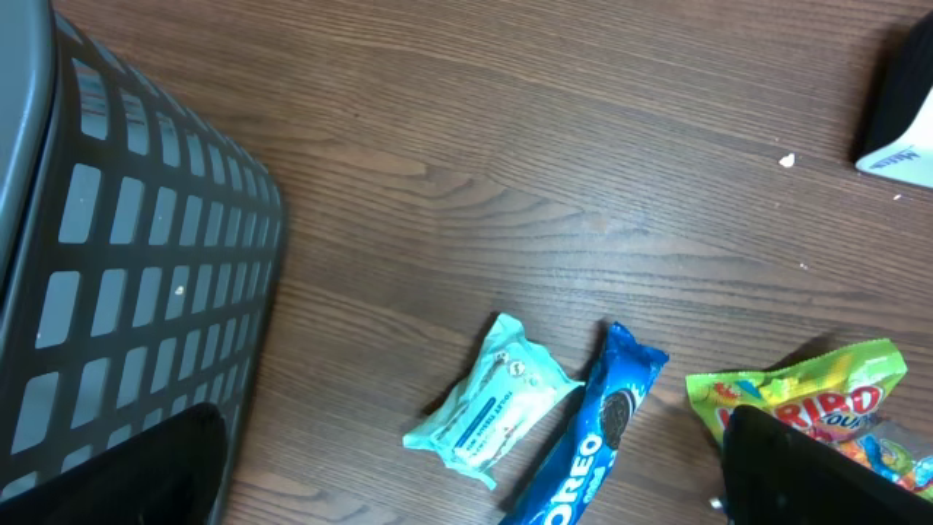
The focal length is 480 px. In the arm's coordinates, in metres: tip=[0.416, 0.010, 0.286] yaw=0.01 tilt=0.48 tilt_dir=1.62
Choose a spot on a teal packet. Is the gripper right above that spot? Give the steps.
Teal packet: at (516, 384)
Going straight down, the gripper lands at: (475, 312)
Gap right in the picture: about 0.032 m
Gap up in the picture: about -0.050 m
Picture right, in the arm's axes = (cos(yaw), sin(yaw)) = (cos(0.01), sin(0.01)) = (1.000, 0.010)
Picture up, in the arm's axes = (-sin(yaw), cos(yaw)) = (-0.010, 1.000)
Move = gap right * picture right + gap up * picture up = 0.032 * (1.000, 0.010) + (-0.050) * (-0.010, 1.000) = (0.033, -0.050) m
Goal = tip + move = (0.416, 0.010) + (0.033, -0.050) = (0.449, -0.040) m
Length of the move = sqrt(0.033^2 + (-0.050)^2) = 0.060 m
Lined up (within 0.02 m)? 0.060 >= 0.02, so no
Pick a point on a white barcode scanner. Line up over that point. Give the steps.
White barcode scanner: at (895, 159)
Going straight down, the gripper lands at: (475, 312)
Gap right in the picture: about 0.301 m
Gap up in the picture: about 0.117 m
Picture right, in the arm's axes = (cos(yaw), sin(yaw)) = (cos(0.01), sin(0.01)) = (1.000, 0.010)
Picture up, in the arm's axes = (-sin(yaw), cos(yaw)) = (-0.010, 1.000)
Move = gap right * picture right + gap up * picture up = 0.301 * (1.000, 0.010) + 0.117 * (-0.010, 1.000) = (0.300, 0.120) m
Goal = tip + move = (0.416, 0.010) + (0.300, 0.120) = (0.716, 0.130) m
Length of the move = sqrt(0.300^2 + 0.120^2) = 0.323 m
Already lined up (within 0.02 m)? 0.323 >= 0.02, so no
